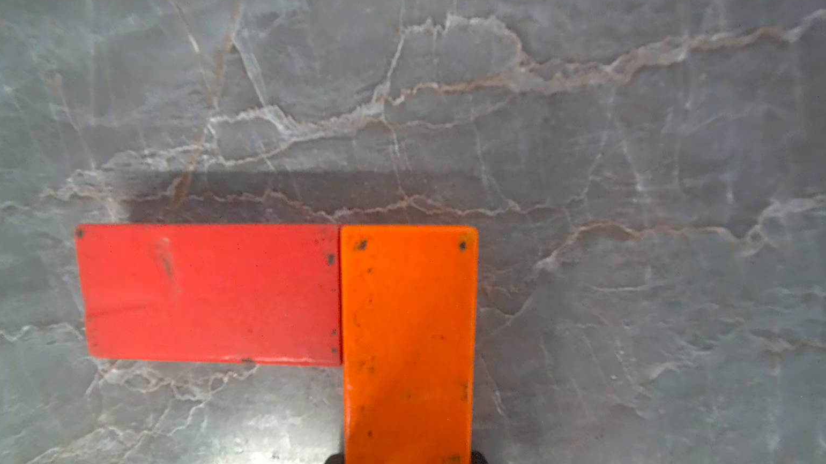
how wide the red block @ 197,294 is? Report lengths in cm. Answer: about 2.9 cm
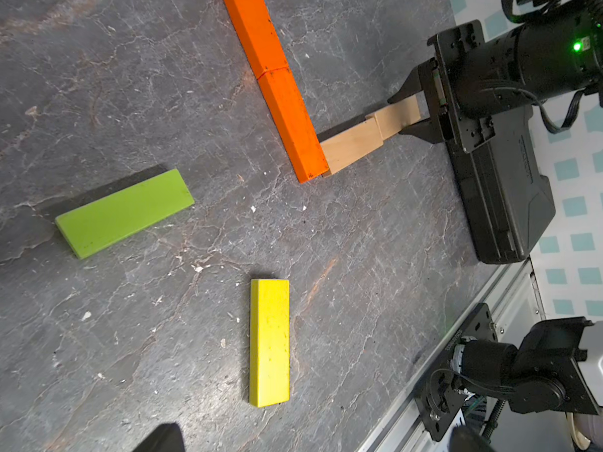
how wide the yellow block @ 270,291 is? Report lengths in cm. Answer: about 3.0 cm
